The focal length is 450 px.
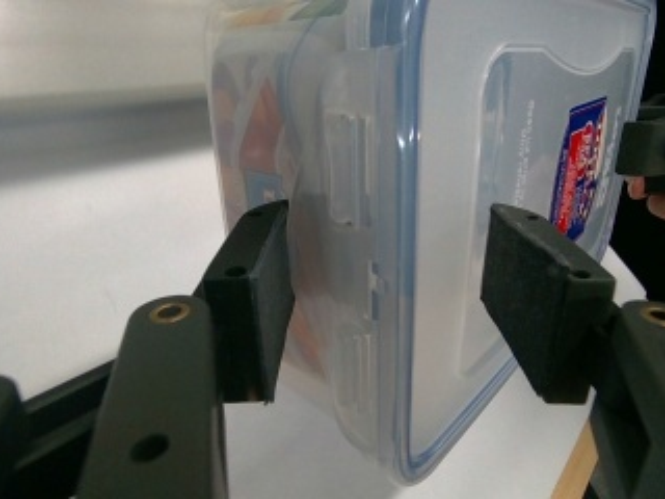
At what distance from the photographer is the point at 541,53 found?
0.14m

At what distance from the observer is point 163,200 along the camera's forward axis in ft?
0.80

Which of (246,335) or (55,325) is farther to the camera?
(55,325)

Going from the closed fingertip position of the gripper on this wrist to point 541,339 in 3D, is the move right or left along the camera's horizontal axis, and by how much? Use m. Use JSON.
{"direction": "right", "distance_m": 0.029}

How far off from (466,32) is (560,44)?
3.16 inches

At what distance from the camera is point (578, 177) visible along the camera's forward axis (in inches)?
7.70

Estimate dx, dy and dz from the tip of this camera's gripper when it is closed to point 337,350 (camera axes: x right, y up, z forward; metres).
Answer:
(-0.010, -0.032, 0.016)

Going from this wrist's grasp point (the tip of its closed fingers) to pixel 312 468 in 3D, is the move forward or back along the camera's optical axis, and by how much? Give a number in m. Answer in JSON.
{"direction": "forward", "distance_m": 0.095}

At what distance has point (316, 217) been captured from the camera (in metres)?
0.11

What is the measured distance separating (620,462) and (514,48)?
0.11m

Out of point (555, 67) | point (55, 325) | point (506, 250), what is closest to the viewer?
point (506, 250)

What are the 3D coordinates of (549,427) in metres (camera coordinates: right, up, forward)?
(0.143, -0.117, 0.288)

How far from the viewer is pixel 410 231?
0.319 ft

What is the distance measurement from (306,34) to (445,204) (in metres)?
0.05

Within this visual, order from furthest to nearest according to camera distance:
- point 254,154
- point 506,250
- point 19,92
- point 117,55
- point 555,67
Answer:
point 117,55
point 19,92
point 555,67
point 254,154
point 506,250

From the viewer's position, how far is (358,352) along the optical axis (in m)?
0.12

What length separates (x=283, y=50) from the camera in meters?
0.11

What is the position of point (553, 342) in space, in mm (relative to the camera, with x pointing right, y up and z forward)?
(41, -17, 80)

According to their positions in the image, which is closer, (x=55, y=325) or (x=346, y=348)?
(x=346, y=348)

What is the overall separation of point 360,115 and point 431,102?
15 millimetres

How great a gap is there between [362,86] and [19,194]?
0.610ft

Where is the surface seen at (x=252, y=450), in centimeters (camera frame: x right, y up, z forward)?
(-3.4, -8.6, 19.4)

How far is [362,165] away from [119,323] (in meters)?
0.15

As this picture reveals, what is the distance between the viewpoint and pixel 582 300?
0.08 metres

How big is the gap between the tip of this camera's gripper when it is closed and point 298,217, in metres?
0.02

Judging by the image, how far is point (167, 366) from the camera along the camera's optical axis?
6.4 centimetres

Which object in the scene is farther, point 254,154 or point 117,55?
point 117,55
